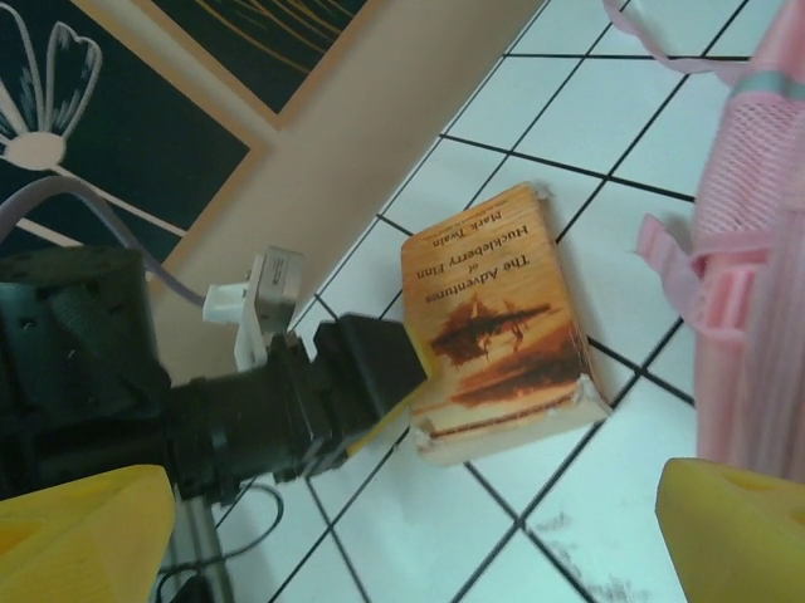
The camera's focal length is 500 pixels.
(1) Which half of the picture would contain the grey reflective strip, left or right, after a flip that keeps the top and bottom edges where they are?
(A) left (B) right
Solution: (A) left
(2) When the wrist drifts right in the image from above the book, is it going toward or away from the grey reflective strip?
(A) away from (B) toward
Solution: (B) toward
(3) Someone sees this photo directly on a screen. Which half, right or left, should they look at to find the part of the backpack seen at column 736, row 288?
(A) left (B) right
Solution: (B) right
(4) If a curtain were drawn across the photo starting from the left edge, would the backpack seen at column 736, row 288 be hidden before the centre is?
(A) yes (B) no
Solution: (B) no
